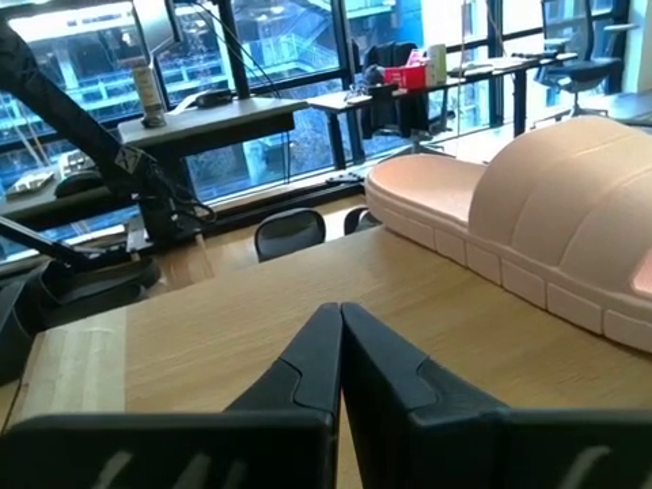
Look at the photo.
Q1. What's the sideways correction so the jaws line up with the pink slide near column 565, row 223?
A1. Right: 3.7 inches.

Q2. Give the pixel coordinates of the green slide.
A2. No green slide in this image.

